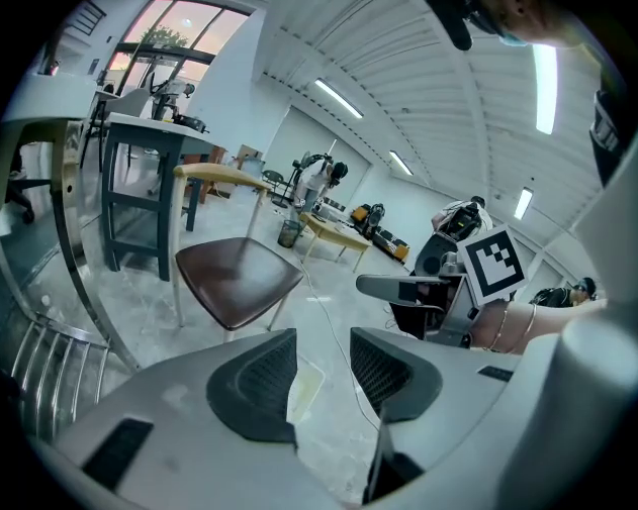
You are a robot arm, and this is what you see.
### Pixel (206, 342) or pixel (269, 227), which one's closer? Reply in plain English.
Pixel (206, 342) is the nearer one.

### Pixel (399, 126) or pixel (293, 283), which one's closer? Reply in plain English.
Pixel (293, 283) is the nearer one.

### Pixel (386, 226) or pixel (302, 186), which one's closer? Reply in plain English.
Pixel (302, 186) is the nearer one.

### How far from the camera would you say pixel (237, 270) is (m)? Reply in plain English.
0.46 m or so.

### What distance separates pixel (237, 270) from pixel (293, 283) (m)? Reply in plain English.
That's roughly 0.20 m.

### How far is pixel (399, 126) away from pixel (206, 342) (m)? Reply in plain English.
About 4.39 m apart.

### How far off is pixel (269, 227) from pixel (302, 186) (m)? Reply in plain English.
~0.72 m

